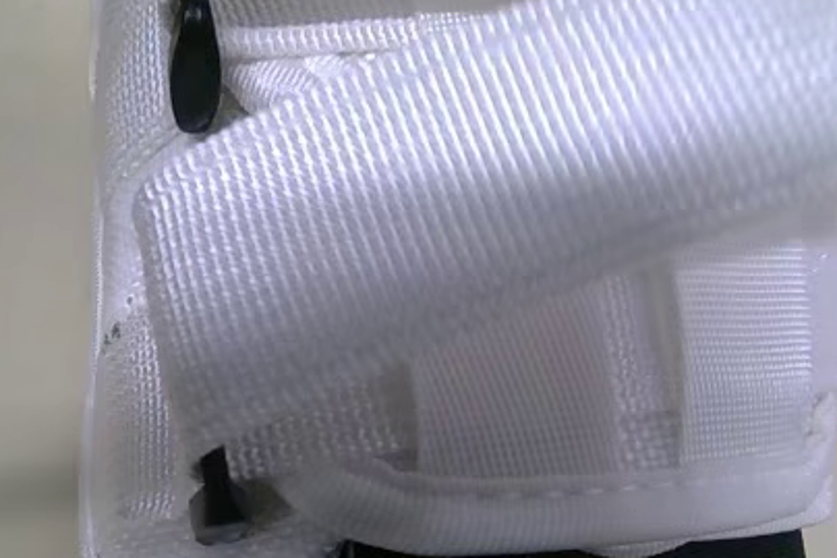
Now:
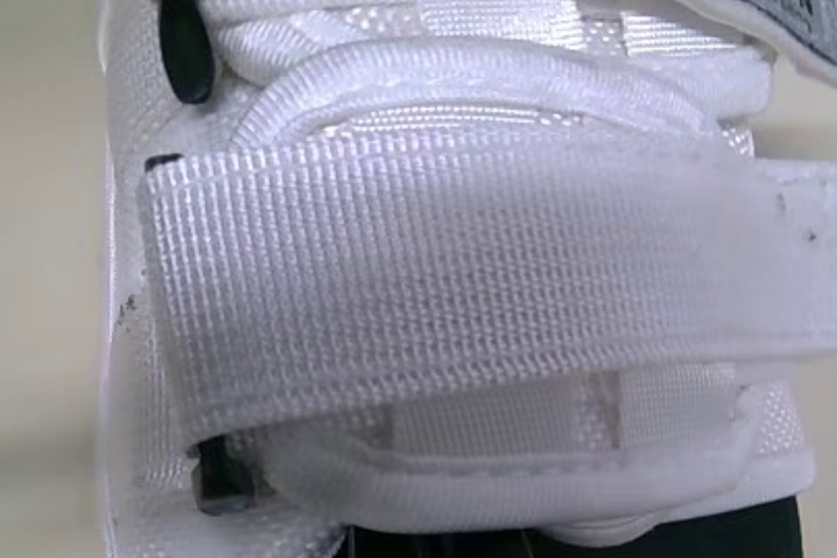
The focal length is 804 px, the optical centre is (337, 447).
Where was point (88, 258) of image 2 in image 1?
[75, 293]
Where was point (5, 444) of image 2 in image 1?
out of view
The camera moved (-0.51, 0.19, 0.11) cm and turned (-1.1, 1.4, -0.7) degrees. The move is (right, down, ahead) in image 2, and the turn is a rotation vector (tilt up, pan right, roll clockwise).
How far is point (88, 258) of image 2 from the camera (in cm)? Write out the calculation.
In image 1: (75, 293)
Lens distortion: small
Without the rotation = (75, 293) rotated by (1.1, -1.4, 0.7) degrees = (54, 272)
Shift in x = 54 - 88 = -34 px
Pixels from centre = 54 - 337 = -283 px
Depth = (focal length * move right - pixels from centre * move ahead) / shift = (804 * (-0.51) - (-283) * 0.11) / (-34) = (-410.04 - (-31.13)) / (-34) = -378.91 / (-34) = 11.1 cm
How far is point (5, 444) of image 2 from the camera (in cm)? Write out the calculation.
In image 1: out of view, so can't triangulate
Depth ≈ 10.3 cm
